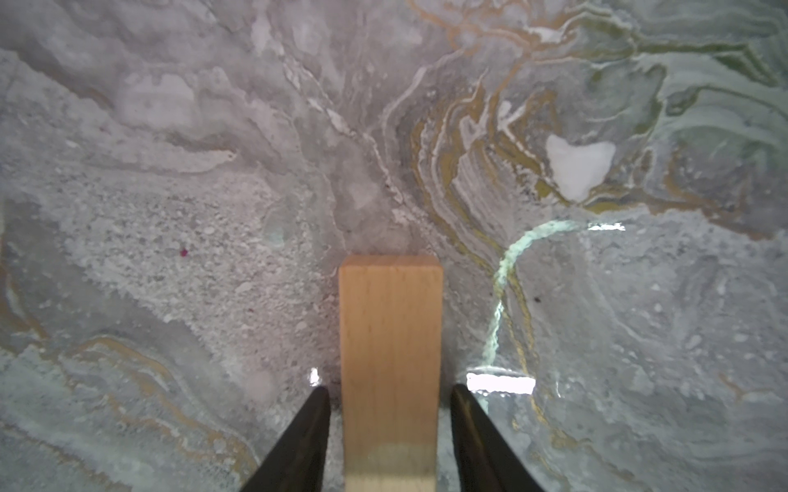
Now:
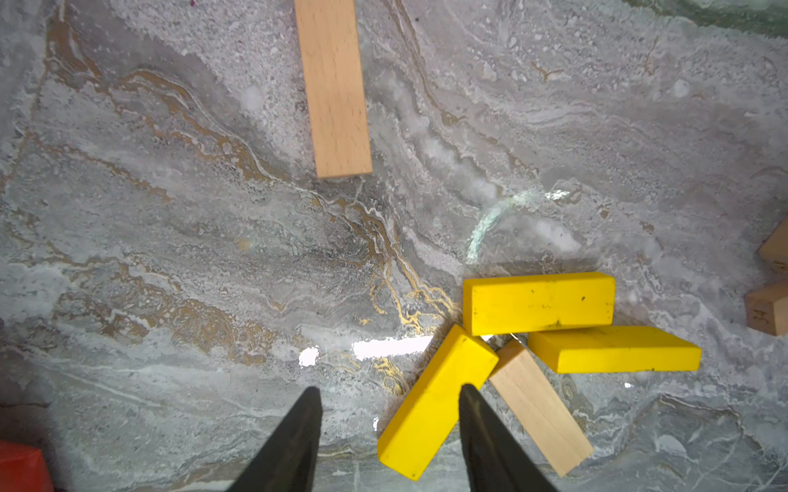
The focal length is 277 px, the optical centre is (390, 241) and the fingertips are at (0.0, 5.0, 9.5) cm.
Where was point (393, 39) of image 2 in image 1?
[493, 325]
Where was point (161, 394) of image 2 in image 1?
out of view
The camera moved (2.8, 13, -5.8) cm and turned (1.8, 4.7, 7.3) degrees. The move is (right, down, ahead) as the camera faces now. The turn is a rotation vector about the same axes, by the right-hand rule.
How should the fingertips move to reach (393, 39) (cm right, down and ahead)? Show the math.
Match in image 1: (493, 325)
Lens distortion: small
Without the rotation = (493, 325) rotated by (-1.8, -4.7, -7.3) degrees = (479, 320)
Shift in y = 320 − 39 = 281 px
Pixels from centre = 320 − 241 = 79 px
Depth = (focal length × move down − pixels from centre × move ahead) ÷ shift = (277 × 13 − 79 × (-5.8)) ÷ 281 = (3601 − (-458.2)) ÷ 281 = 4059.2 ÷ 281 = 14.4 cm
Right of the camera ≈ 0.2 cm
Down from the camera ≈ -9.9 cm
Offset = (right, down, depth) − fingertips = (0.2, -9.9, 14.4) − (0.0, 5.0, 9.5) = (0.2, -14.9, 4.9) cm
Would the fingertips close on that exact spot? no
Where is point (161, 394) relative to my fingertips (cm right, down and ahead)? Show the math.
Match in image 1: out of view, so can't triangulate
Depth ≈ 16.6 cm
Right of the camera ≈ -13.8 cm
Down from the camera ≈ 8.6 cm
Offset = (right, down, depth) − fingertips = (-13.8, 8.6, 16.6) − (0.0, 5.0, 9.5) = (-13.8, 3.6, 7.1) cm
Would the fingertips close on that exact spot? no
